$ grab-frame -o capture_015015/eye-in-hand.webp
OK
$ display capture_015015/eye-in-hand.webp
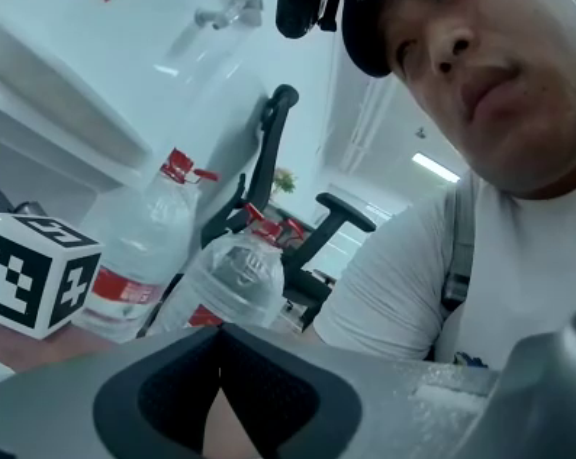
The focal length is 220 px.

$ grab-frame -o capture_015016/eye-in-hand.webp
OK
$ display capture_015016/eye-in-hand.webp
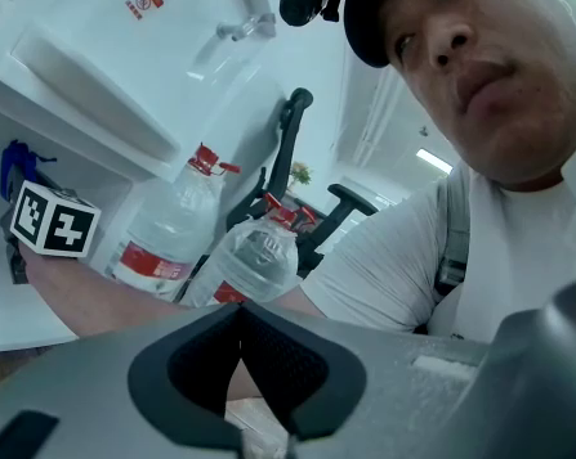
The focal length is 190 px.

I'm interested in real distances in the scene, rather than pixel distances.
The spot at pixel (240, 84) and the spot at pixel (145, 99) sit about 17.6 centimetres from each other.
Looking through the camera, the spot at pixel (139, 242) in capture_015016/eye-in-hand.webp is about 32.5 centimetres away.
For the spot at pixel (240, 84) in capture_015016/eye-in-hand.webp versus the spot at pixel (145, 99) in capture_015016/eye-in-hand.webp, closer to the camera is the spot at pixel (145, 99) in capture_015016/eye-in-hand.webp.
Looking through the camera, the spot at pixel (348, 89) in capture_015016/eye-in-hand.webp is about 222.8 centimetres away.
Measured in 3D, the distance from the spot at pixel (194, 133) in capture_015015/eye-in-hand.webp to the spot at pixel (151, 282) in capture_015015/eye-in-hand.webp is 53.8 centimetres.
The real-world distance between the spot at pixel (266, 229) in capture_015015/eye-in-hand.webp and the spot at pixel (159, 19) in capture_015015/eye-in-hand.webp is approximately 50.9 centimetres.
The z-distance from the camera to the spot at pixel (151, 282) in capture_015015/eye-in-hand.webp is 37.7 centimetres.
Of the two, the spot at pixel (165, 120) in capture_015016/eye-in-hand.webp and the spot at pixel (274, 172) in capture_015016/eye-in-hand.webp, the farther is the spot at pixel (274, 172) in capture_015016/eye-in-hand.webp.
